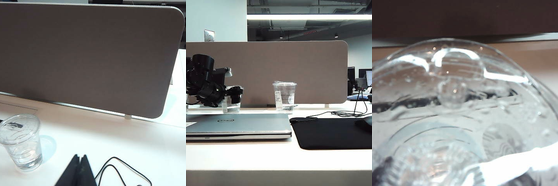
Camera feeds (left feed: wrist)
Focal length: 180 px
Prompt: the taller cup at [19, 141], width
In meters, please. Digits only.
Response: 0.089

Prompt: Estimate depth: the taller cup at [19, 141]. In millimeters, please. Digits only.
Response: 376

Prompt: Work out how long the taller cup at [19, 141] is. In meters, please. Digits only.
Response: 0.139

